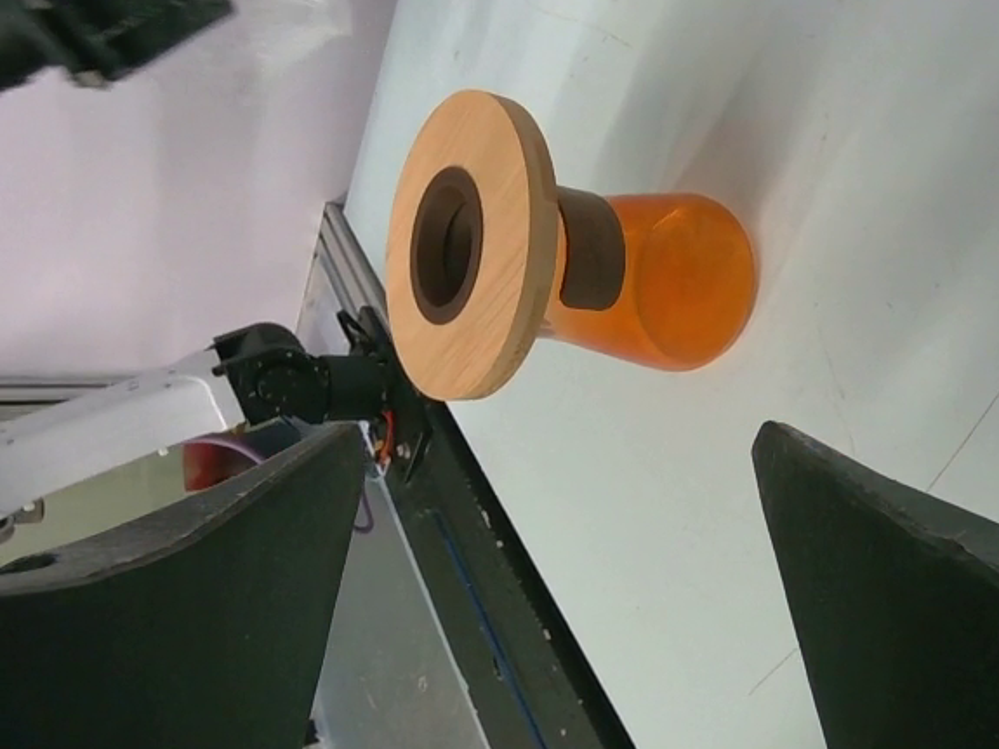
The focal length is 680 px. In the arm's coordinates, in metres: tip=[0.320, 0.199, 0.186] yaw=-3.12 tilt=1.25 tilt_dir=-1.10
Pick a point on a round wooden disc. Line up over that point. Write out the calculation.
Round wooden disc: at (464, 313)
Going straight down, the gripper lands at: (934, 441)
Error right in the picture ≈ -0.100 m
Error up in the picture ≈ 0.048 m
Picture right, in the arm's axes = (cos(yaw), sin(yaw)) = (cos(-3.12), sin(-3.12)) = (-1.000, -0.022)
Picture up, in the arm's axes = (-sin(yaw), cos(yaw)) = (0.022, -1.000)
Move = error right × picture right + error up × picture up = -0.100 × (-1.000, -0.022) + 0.048 × (0.022, -1.000) = (0.101, -0.046) m
New position = tip + move = (0.320, 0.199) + (0.101, -0.046) = (0.421, 0.153) m
Length of the move = √(0.101² + (-0.046)²) = 0.111 m
Already lined up (within 0.02 m)? 0.111 ≥ 0.02, so no
